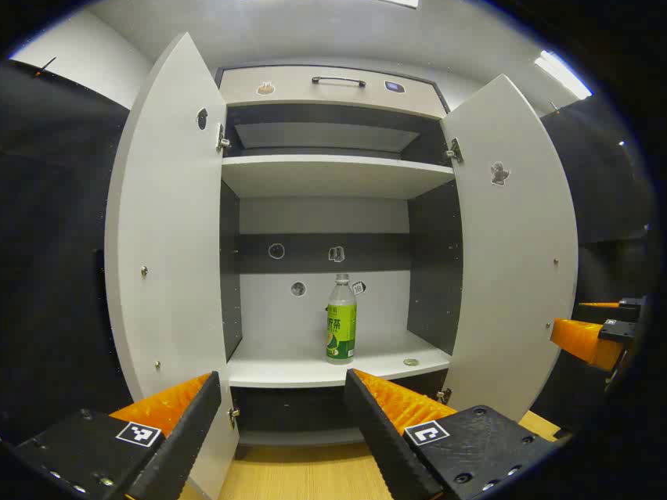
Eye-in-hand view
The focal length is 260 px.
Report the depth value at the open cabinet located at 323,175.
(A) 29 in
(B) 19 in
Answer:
B
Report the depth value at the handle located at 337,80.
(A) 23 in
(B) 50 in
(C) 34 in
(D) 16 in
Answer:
D
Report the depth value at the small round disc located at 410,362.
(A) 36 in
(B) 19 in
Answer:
B
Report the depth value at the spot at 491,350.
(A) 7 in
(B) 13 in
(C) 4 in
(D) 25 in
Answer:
B
